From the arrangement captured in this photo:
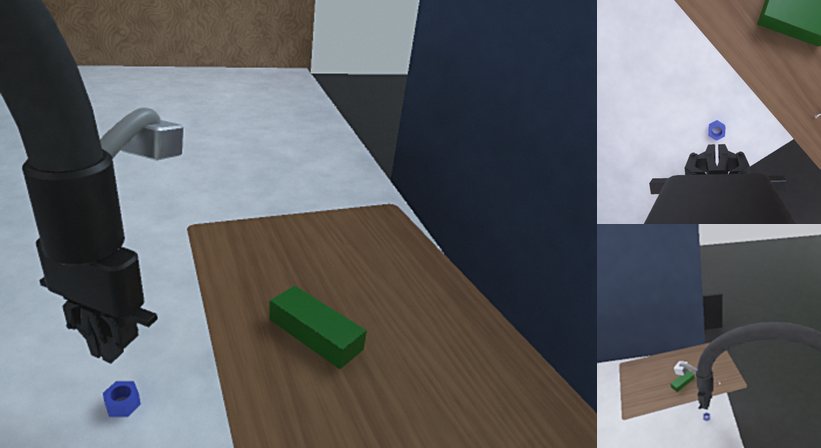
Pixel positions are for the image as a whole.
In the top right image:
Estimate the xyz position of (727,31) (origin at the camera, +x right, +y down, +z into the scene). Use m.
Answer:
(0.026, -0.112, 0.175)

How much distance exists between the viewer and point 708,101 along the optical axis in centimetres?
19.7

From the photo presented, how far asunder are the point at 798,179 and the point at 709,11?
1.577 m

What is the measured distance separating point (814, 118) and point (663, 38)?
25.9cm

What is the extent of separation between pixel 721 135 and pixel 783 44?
16.0 cm

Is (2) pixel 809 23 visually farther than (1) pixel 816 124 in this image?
No

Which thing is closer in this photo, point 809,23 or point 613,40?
point 809,23

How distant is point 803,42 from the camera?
174mm

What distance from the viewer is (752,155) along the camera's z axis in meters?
0.213

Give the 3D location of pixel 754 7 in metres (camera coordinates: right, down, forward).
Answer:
(0.062, -0.141, 0.168)

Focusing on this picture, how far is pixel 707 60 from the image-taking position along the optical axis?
0.185m

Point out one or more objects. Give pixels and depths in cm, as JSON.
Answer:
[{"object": "bolt", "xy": [819, 114], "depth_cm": 19.1}, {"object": "nut", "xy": [718, 135], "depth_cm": 20.0}, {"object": "block", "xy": [804, 19], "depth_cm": 14.6}]

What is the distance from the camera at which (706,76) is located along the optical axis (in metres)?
0.189

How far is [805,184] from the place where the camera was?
1.215m

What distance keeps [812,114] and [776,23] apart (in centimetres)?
14.5

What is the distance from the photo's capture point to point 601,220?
25.3 centimetres

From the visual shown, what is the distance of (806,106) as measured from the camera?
0.631 feet
